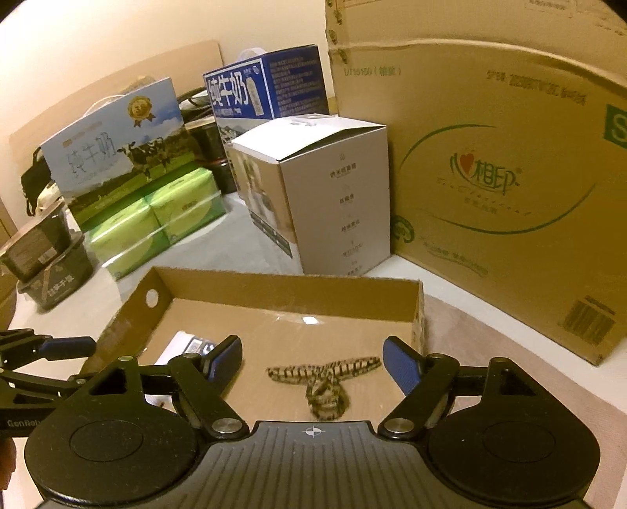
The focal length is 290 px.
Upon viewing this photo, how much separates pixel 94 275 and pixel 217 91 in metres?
0.439

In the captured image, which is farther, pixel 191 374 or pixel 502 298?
pixel 502 298

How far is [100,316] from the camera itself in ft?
1.293

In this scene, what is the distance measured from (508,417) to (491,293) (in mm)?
285

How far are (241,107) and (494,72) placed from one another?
35.3 cm

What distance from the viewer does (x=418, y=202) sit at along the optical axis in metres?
0.311

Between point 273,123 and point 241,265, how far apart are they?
0.689 ft

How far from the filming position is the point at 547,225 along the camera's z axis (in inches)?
7.68

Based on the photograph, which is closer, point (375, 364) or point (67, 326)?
point (375, 364)

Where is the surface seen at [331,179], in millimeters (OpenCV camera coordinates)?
(18, -88, 271)

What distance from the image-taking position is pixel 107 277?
1.567 ft

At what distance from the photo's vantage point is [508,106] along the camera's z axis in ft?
0.550

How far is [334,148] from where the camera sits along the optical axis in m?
0.255

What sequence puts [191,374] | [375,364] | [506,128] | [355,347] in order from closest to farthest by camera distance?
[191,374], [506,128], [375,364], [355,347]

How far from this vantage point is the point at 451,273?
32.8 centimetres

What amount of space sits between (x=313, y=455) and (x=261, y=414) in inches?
9.22

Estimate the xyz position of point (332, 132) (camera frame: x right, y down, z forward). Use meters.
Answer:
(0.019, -0.128, 0.249)

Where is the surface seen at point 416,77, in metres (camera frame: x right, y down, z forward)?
(0.097, -0.181, 0.218)

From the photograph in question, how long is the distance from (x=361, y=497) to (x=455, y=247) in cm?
31.2

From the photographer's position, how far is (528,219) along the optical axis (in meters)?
0.209

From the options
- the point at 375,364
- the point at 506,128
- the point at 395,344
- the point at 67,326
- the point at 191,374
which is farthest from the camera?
the point at 67,326

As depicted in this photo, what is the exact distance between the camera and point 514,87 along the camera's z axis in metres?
0.153

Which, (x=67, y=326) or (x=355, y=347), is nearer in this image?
(x=355, y=347)
